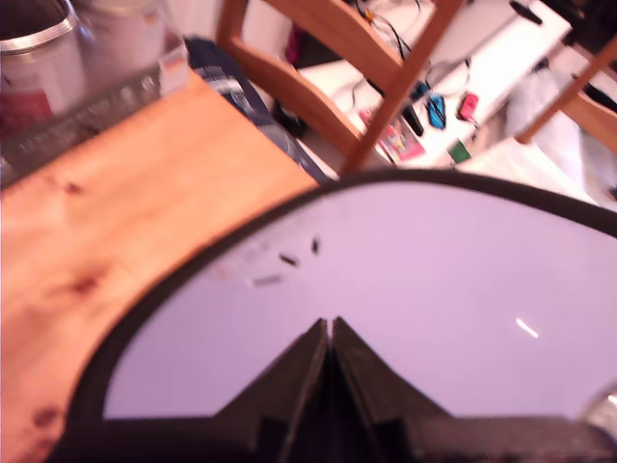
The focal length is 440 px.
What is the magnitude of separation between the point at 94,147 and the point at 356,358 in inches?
16.78

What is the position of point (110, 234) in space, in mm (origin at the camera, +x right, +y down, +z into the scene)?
(-185, 4, 402)

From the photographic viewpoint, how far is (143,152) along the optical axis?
0.456 m

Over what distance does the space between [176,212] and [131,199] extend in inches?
1.74

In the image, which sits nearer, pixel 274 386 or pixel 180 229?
pixel 274 386

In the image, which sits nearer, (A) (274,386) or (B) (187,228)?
(A) (274,386)

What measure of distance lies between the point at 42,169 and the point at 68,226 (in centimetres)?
6.8

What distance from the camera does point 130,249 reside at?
40.0 centimetres

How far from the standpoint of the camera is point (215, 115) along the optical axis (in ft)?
1.676

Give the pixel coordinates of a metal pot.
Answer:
(39, 58)

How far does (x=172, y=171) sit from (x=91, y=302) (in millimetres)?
156

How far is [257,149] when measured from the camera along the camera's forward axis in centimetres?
50.3

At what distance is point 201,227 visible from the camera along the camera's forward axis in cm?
43.2

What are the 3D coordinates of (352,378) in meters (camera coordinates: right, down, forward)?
(0.009, 0.032, 0.093)

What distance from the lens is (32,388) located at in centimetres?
32.3

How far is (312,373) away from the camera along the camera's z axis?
9.7 cm

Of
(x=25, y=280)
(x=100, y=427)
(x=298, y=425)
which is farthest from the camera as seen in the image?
(x=25, y=280)

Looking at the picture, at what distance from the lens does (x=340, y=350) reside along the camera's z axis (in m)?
0.108
